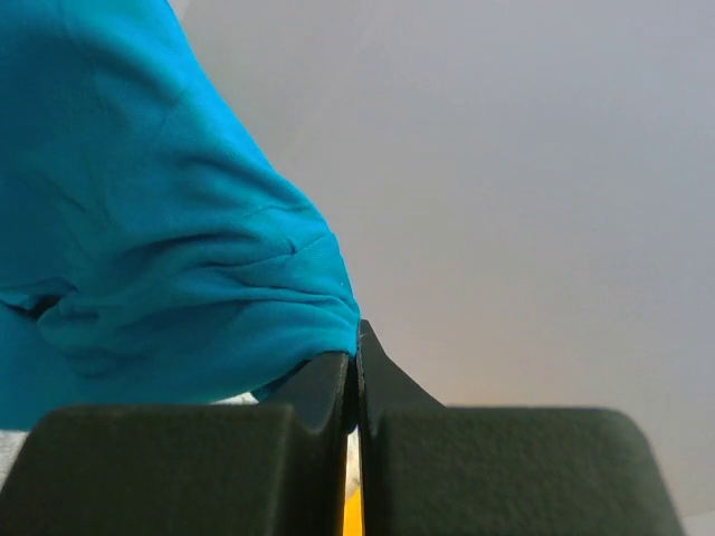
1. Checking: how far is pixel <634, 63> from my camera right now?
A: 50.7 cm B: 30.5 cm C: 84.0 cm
A
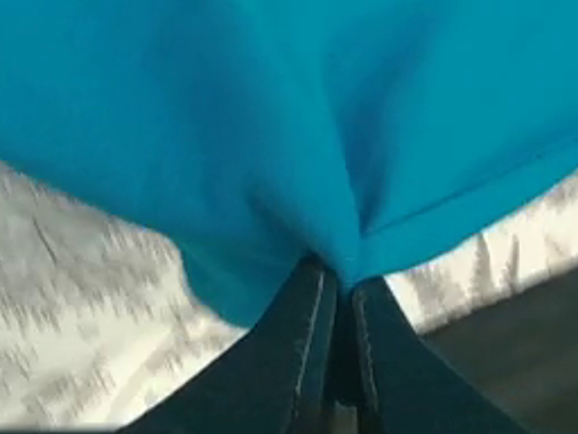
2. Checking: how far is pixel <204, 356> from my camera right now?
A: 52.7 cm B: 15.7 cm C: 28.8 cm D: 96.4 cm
C
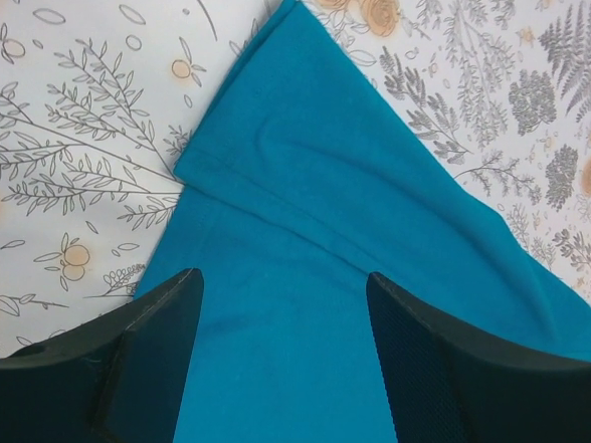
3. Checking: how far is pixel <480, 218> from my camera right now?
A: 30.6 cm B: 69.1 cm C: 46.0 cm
A
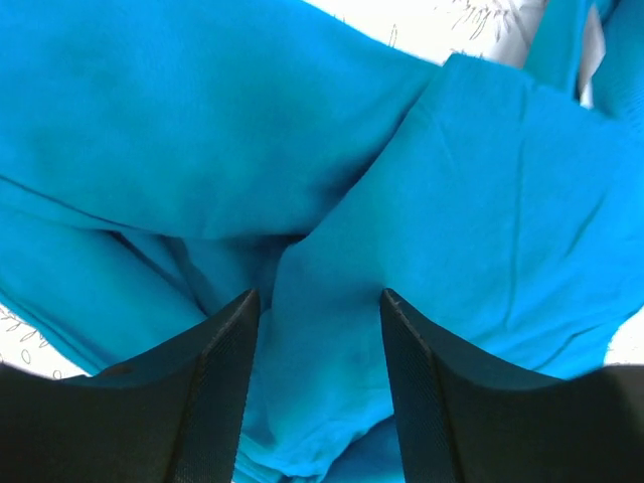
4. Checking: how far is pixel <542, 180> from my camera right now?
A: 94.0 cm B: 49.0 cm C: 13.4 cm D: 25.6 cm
C
